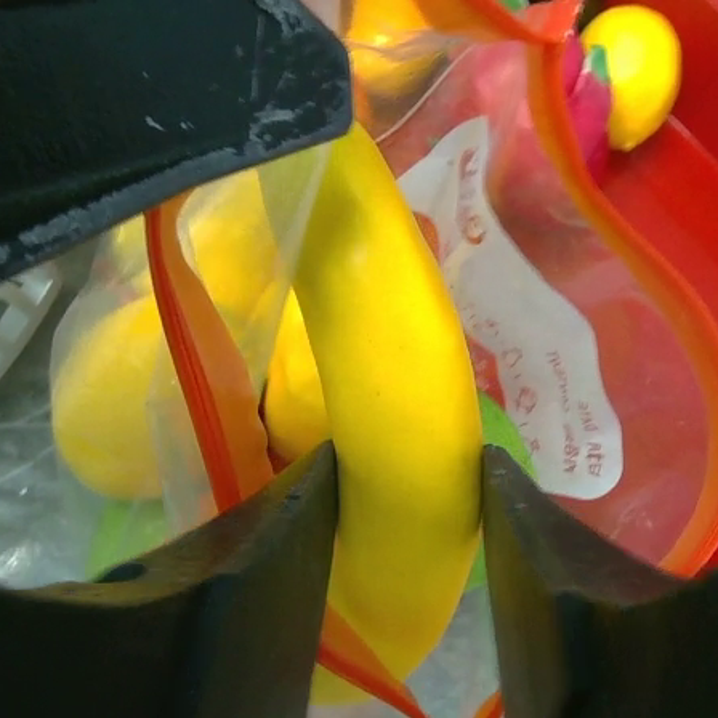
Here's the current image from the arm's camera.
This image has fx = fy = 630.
Question: From the camera's view, which side of the yellow lemon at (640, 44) faces away from the banana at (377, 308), right or left, so a sideways reach there won't hit the banana?
Answer: Right

Question: If a push sent the banana sliding away from the yellow lemon, which direction would it head from the camera's viewpoint, right or left?
Answer: Left

Question: In a re-render with exponential distance fog, which would show weaker contrast, the yellow lemon or the banana?
Answer: The yellow lemon

Question: Treating the image as a 2D array with row 0 at the bottom, is the banana in a higher-numbered row than the yellow lemon?
Answer: No

